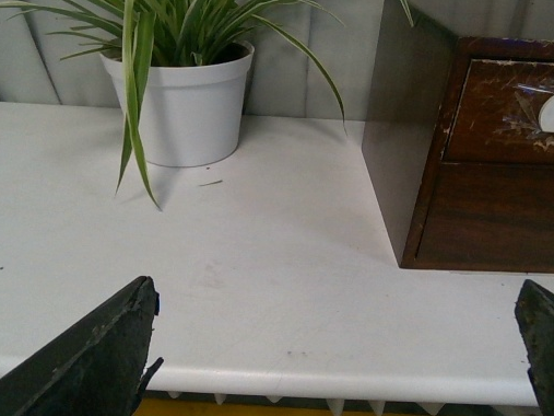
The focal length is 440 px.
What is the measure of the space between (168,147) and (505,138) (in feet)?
1.20

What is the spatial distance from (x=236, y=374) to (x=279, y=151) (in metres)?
0.36

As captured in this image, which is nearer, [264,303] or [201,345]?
[201,345]

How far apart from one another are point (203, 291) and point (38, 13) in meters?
0.50

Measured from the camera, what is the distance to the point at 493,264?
1.285 feet

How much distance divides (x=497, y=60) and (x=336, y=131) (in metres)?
0.38

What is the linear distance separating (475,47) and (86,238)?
37.5 cm

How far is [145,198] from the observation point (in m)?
0.49

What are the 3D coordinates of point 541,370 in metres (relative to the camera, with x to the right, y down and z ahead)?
(0.055, 0.034, 0.087)

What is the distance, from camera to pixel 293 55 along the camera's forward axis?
62.4 centimetres

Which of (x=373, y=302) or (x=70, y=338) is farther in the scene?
(x=373, y=302)

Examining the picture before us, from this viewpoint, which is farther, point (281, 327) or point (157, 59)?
point (157, 59)

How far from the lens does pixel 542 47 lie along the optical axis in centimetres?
28.8

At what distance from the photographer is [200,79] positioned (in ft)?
1.56

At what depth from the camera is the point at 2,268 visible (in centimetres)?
38.9

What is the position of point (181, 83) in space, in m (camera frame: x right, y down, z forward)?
(-0.101, -0.133, 0.471)

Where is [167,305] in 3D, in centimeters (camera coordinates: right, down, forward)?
(-8.9, 8.0, 35.8)

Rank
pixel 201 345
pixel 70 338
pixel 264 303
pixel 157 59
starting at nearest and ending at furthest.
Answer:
pixel 70 338 → pixel 201 345 → pixel 264 303 → pixel 157 59

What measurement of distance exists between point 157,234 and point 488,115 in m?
0.31

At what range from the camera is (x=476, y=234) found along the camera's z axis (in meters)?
0.37

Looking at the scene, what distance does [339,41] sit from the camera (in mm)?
614

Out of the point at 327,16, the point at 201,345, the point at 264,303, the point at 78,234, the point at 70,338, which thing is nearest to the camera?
the point at 70,338

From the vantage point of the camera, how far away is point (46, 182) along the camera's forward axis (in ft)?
1.68
